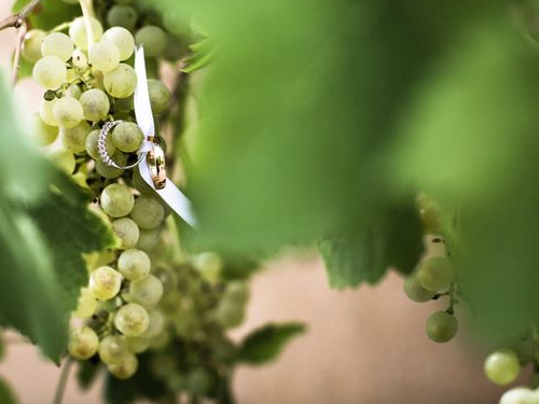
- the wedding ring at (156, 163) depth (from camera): 48.5 centimeters
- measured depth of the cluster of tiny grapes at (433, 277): 51.8 centimeters
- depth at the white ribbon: 49.3 centimeters
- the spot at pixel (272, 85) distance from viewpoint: 36.4 centimeters
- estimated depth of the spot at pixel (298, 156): 36.3 centimeters
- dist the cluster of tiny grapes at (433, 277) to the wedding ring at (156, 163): 12.4 centimeters
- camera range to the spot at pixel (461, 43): 36.8 centimeters
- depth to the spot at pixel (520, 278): 37.2 centimeters
